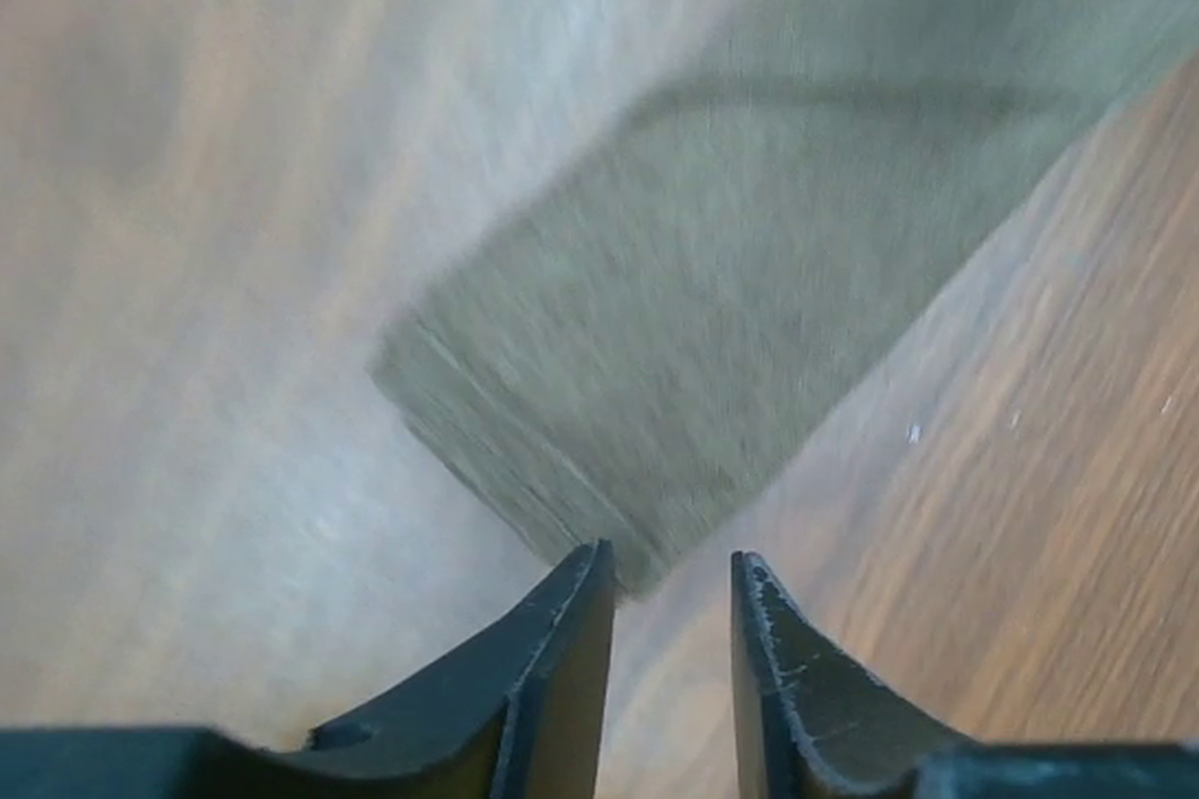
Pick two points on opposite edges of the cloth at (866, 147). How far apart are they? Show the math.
Actual size ~ 8.4 cm
Opposite edges: (738, 19), (971, 252)
Apparent size = sqrt((971 - 738)**2 + (252 - 19)**2) = 330 px
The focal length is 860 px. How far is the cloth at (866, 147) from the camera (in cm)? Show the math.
Depth = focal length * actual size / apparent size = 860 * 8.4 / 330 = 21.9 cm
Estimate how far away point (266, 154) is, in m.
0.20
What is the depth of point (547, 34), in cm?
20.8
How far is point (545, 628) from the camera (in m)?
0.10
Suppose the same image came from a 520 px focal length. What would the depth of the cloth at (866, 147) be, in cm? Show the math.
Depth = focal length * actual size / apparent size = 520 * 8.4 / 330 = 13.2 cm
